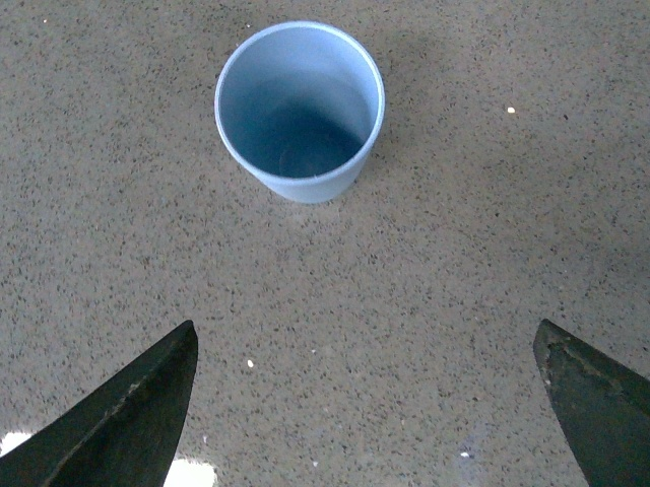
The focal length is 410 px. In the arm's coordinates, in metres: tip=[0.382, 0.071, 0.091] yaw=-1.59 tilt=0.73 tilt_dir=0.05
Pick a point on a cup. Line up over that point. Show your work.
Cup: at (302, 111)
Spot straight below the gripper: (349, 333)
Error right in the picture: about -0.032 m
Error up in the picture: about 0.139 m
Picture right, in the arm's axes = (cos(yaw), sin(yaw)) = (cos(-1.59), sin(-1.59)) = (-0.019, -1.000)
Picture up, in the arm's axes = (-sin(yaw), cos(yaw)) = (1.000, -0.019)
Move = error right * picture right + error up * picture up = -0.032 * (-0.019, -1.000) + 0.139 * (1.000, -0.019) = (0.140, 0.029) m
Goal = tip + move = (0.382, 0.071) + (0.140, 0.029) = (0.522, 0.100) m
Distance to move = sqrt(0.140^2 + 0.029^2) = 0.143 m
Lined up before the move (within 0.02 m)? 0.143 >= 0.02, so no
